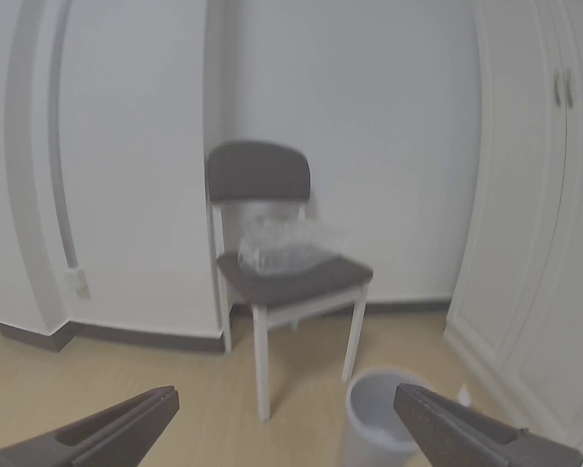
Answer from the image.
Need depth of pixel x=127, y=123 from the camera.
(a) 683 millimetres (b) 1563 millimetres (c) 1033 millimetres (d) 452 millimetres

a

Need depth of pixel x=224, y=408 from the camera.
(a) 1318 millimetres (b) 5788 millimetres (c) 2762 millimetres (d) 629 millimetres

d

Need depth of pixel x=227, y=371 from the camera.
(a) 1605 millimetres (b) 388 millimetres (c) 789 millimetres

c

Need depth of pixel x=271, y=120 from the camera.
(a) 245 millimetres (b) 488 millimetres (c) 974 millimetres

c

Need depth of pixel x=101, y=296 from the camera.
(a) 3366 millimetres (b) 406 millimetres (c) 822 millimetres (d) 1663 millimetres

c

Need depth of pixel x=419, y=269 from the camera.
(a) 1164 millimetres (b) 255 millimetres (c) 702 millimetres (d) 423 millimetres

a

